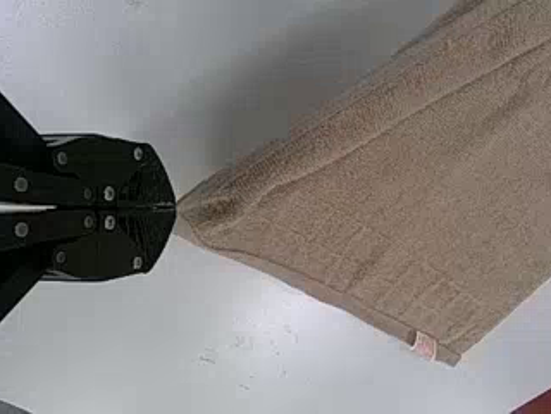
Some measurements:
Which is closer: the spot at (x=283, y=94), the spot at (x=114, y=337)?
the spot at (x=283, y=94)
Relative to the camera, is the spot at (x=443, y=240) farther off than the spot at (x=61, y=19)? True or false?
true
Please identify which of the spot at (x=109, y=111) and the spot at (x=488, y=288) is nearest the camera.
the spot at (x=109, y=111)
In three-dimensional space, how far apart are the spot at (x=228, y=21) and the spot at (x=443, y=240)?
23.4 cm
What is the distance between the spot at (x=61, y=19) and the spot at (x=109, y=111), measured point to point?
5.7 cm
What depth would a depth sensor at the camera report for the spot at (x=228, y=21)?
23.5 cm
